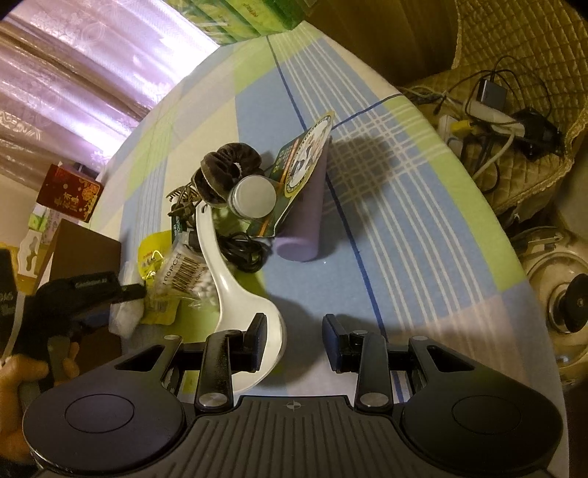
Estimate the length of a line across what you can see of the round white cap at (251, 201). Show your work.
Actual size ≈ 3.6 cm
Edges: (245, 220), (260, 175)
Size in pixels = √((260 - 245)² + (220 - 175)²) = 47 px
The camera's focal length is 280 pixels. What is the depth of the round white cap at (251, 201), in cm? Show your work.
Distance from the camera = focal length × actual size / size in pixels = 280 × 3.6 / 47 = 21.4 cm
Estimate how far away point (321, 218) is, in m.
0.207
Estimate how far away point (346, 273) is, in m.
0.184
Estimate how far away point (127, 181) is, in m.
0.480
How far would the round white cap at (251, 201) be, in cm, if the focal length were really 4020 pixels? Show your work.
Distance from the camera = focal length × actual size / size in pixels = 4020 × 3.6 / 47 = 307.9 cm
